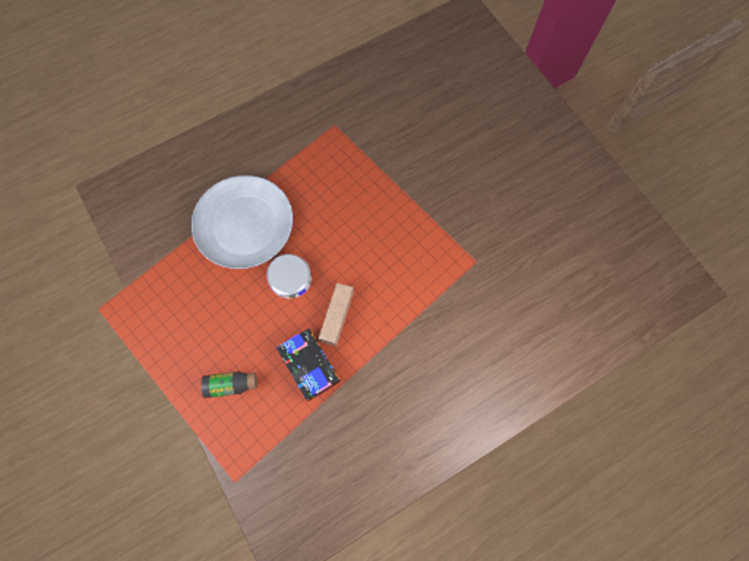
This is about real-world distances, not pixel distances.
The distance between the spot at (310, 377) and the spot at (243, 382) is 12 centimeters.
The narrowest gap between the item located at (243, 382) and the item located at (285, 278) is 16 centimeters.
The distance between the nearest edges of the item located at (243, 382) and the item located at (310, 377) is 6 centimeters.
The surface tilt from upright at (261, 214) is 90 deg.
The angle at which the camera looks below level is 73 deg.
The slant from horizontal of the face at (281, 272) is 0 deg.
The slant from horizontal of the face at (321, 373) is 0 deg.
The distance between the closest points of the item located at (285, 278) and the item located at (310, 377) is 8 centimeters.
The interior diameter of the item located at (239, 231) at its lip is 20 centimeters.
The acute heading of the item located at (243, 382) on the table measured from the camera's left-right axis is 7 deg.
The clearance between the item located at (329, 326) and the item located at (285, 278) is 6 centimeters.
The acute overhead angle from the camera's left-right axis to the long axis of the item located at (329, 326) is 74 deg.
